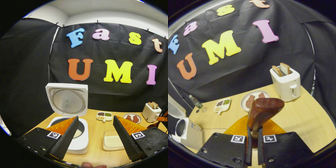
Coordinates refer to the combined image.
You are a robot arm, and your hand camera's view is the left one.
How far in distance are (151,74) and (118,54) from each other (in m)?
0.506

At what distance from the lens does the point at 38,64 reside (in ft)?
2.448

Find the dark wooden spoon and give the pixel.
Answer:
[152, 126]

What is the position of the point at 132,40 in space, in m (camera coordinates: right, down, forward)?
(0.556, -0.627, 0.619)

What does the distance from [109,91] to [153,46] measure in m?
0.972

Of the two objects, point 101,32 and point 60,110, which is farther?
point 101,32

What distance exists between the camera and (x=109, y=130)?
42.9 cm

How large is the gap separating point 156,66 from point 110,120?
0.912 m

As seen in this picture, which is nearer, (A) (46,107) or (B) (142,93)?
(B) (142,93)

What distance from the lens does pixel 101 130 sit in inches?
17.31

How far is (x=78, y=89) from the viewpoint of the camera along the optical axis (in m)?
0.350

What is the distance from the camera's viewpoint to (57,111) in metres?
0.418

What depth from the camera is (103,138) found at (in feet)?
1.156

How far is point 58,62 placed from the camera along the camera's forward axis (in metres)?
0.897

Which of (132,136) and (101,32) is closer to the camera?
(132,136)

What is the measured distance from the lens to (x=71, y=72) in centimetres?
89.3

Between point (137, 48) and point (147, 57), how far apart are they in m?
0.185

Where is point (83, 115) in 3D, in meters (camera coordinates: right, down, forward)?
(-0.011, 0.214, 0.415)

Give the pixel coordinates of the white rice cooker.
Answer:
(77, 147)
